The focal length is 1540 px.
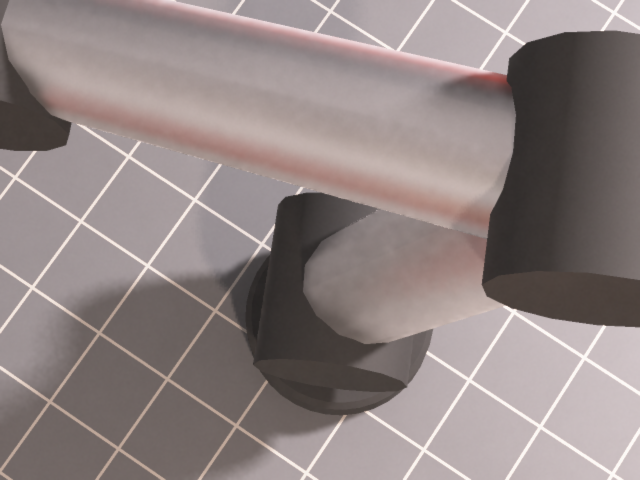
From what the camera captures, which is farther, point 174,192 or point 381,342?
point 174,192

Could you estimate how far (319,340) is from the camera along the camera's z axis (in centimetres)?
88.4

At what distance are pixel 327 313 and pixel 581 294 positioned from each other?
0.869 feet

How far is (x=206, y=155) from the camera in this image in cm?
73.2

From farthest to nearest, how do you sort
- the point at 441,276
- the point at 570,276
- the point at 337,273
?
the point at 337,273 → the point at 441,276 → the point at 570,276

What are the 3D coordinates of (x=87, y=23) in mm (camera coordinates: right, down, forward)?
(-113, -105, 748)

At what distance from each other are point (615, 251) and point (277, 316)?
340mm

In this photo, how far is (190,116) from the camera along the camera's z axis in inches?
28.23

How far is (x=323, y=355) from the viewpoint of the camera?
0.882 meters

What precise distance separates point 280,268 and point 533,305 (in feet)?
0.911

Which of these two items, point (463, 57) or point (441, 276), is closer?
point (441, 276)

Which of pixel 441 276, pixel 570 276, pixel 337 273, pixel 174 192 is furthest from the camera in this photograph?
pixel 174 192

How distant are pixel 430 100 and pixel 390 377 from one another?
0.279 m

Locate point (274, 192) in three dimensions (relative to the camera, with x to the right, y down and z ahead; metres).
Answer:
(-0.031, -0.033, 1.053)

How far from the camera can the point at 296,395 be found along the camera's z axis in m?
0.986

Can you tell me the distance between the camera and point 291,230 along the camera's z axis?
36.09 inches

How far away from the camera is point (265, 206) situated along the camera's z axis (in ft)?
3.447

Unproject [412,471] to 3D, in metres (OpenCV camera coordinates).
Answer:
(0.061, 0.152, 1.007)

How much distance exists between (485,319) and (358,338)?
0.177 metres

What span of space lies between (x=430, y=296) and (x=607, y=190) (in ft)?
0.578

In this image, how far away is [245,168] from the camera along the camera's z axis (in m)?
0.723

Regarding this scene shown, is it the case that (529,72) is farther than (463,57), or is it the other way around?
(463,57)

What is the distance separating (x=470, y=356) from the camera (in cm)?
102.6
